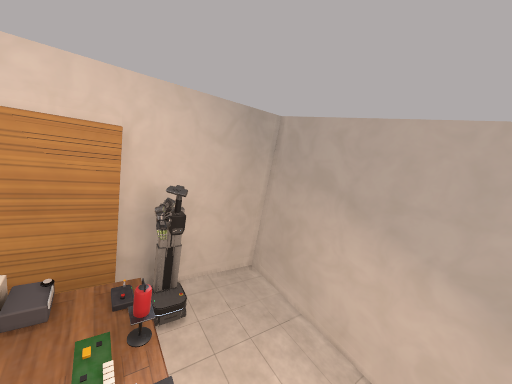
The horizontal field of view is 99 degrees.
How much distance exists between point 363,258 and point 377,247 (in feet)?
0.665

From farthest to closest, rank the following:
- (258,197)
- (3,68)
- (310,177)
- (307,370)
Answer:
(258,197) > (310,177) > (307,370) > (3,68)

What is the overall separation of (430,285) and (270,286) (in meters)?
2.151

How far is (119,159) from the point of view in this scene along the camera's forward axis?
2206 millimetres

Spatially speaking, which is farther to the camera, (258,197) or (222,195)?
(258,197)

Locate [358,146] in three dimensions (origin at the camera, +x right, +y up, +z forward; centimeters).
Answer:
(111.8, 49.6, 239.9)

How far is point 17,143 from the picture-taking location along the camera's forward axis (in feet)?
5.829

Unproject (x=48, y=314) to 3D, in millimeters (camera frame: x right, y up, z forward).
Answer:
(-1369, -808, 1452)

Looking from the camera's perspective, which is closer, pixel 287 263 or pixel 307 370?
pixel 307 370

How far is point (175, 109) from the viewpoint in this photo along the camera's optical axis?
8.307ft

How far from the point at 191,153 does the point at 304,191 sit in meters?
1.569

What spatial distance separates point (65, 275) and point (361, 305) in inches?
121.00

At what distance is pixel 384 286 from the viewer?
7.084ft

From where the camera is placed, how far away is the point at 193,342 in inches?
91.15

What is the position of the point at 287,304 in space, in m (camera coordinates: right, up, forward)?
(0.450, -1.607, 3.142)

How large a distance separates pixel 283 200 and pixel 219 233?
1.102 metres

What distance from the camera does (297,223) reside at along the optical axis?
3.095 m

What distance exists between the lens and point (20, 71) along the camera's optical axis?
5.891 ft

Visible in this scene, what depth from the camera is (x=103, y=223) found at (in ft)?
7.502

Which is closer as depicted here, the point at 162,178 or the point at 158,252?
the point at 158,252

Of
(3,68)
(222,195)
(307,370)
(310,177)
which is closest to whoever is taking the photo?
(3,68)

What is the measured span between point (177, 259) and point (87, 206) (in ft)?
3.520

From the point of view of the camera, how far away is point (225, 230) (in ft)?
11.237
